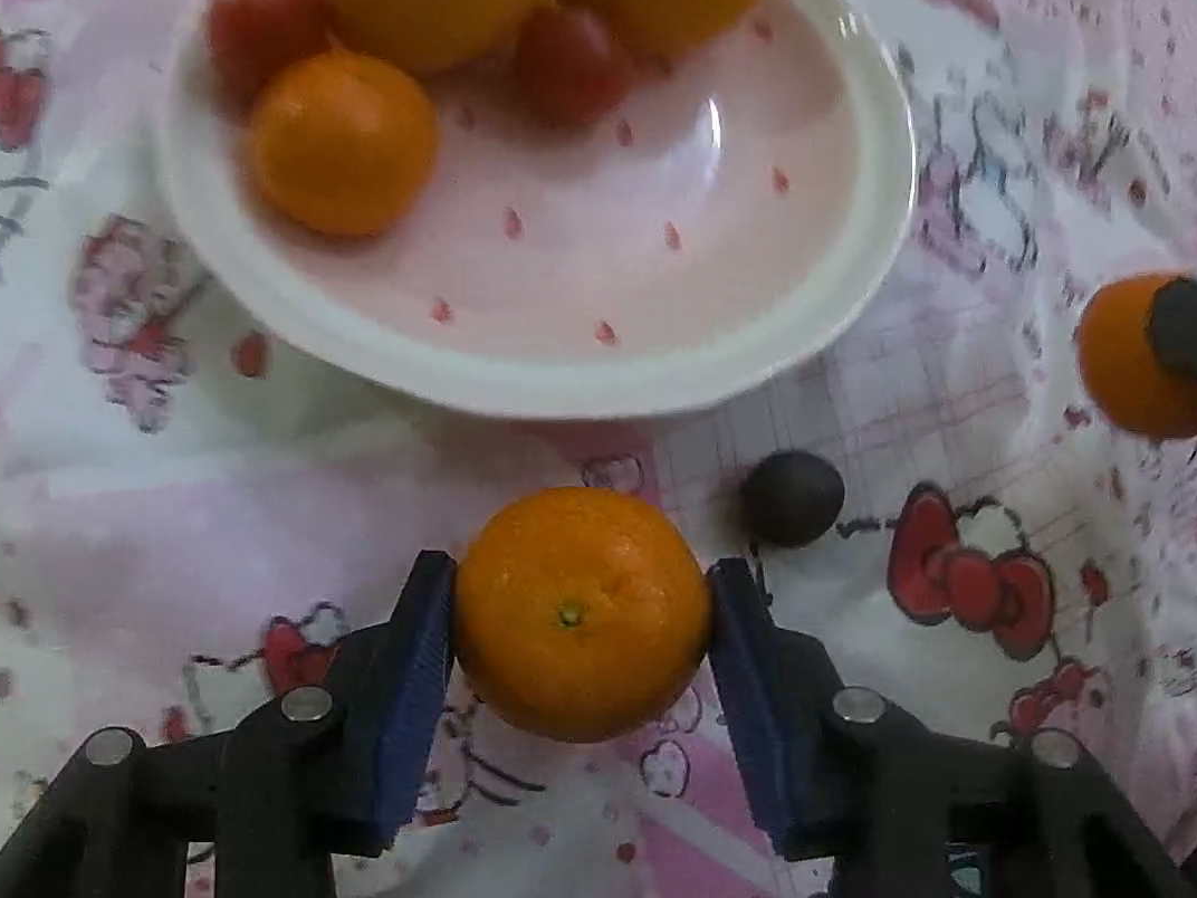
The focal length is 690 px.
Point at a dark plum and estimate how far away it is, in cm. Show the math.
Pixel: (792, 498)
Opposite edges: (788, 450), (794, 549)
Size in the image = sqrt((794 - 788)^2 + (549 - 450)^2) = 99 px
Actual size ≈ 2.2 cm
Depth = focal length * actual size / size in the image = 690 * 2.2 / 99 = 15.3 cm
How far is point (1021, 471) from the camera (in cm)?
16.7
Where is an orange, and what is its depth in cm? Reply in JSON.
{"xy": [581, 610], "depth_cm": 10.2}
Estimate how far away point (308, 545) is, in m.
0.138
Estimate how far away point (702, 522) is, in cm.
15.7
